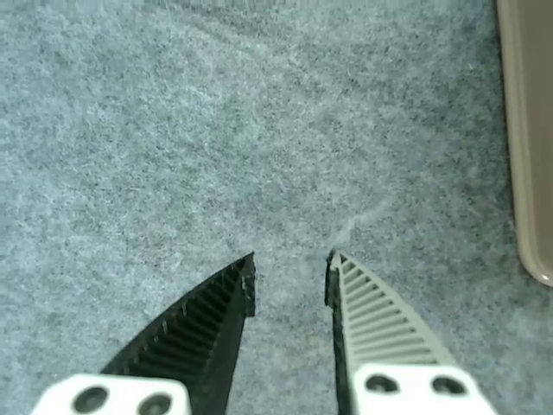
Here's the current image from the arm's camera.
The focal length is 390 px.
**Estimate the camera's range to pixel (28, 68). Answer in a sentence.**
From the lens, pixel (28, 68) is about 151 mm away.

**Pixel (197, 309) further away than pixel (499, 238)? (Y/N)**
N.

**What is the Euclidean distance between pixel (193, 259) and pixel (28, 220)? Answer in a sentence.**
A straight line from pixel (193, 259) to pixel (28, 220) would be 66 mm long.

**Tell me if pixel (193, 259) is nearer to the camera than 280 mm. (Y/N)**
Y.

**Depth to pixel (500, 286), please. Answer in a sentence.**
Pixel (500, 286) is at a depth of 153 mm.

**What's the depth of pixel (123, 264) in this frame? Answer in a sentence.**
In camera coordinates, pixel (123, 264) has a depth of 154 mm.

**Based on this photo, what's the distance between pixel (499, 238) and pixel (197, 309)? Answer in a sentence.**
Measured point to point, pixel (499, 238) and pixel (197, 309) are 120 mm apart.

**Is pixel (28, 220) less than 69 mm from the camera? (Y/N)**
N.

